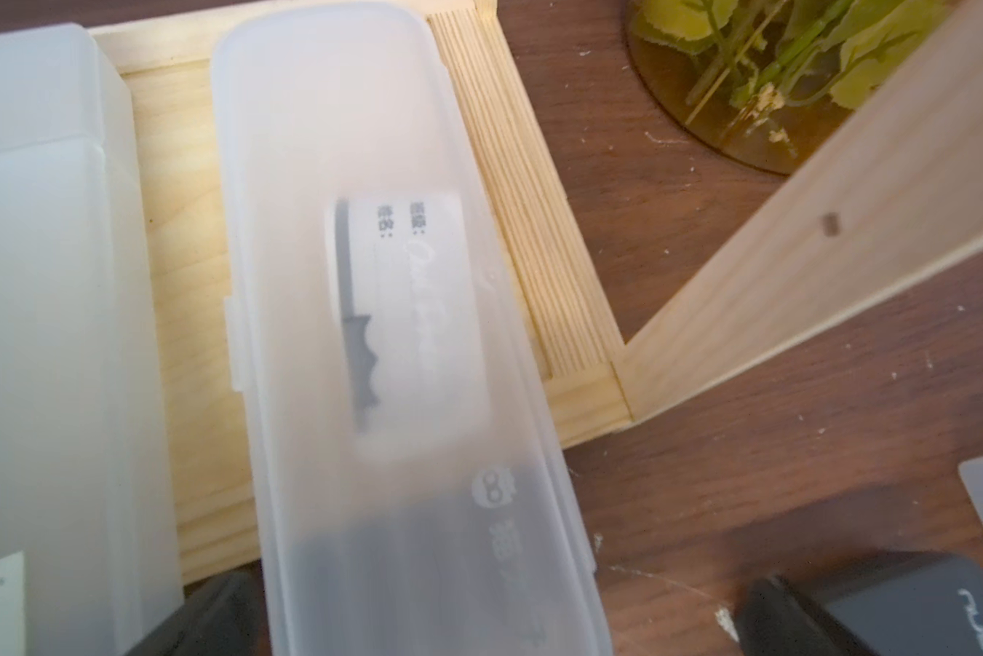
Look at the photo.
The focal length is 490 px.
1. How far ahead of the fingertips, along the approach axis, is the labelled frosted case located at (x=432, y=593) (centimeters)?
About 1.1 centimeters.
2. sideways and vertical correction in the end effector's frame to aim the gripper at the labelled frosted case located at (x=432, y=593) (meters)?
It's 0.017 meters left and 0.022 meters down.
